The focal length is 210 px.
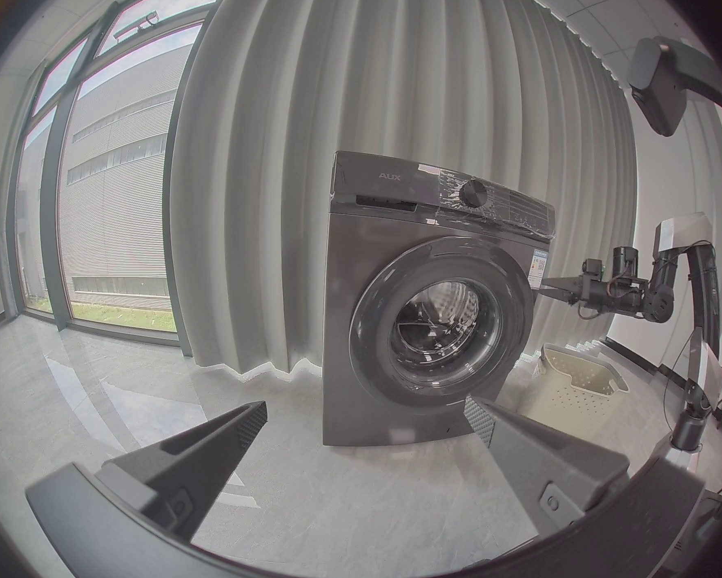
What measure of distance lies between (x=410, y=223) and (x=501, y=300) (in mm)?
323

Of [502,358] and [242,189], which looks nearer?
[502,358]

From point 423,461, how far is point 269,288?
0.86 m

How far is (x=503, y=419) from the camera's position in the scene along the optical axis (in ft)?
0.21

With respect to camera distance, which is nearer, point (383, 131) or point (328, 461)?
point (328, 461)

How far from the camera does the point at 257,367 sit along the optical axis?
930mm

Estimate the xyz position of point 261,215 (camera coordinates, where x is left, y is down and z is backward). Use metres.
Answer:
(0.379, -0.285, -0.743)

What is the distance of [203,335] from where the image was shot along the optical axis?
822 millimetres

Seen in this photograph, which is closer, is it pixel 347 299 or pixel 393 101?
pixel 347 299

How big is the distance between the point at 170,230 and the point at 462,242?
1003 mm

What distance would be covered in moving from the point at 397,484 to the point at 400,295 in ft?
1.90

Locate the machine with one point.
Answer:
(427, 326)

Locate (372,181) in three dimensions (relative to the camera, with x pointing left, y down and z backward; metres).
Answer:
(-0.022, -0.204, -0.376)

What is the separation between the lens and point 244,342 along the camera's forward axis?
84.1 cm

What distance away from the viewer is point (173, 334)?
3.322 ft

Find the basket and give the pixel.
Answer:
(574, 382)

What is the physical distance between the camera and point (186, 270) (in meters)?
0.72

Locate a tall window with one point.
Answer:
(108, 186)

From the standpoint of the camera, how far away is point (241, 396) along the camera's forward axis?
2.493ft

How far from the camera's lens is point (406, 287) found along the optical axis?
17.91 inches
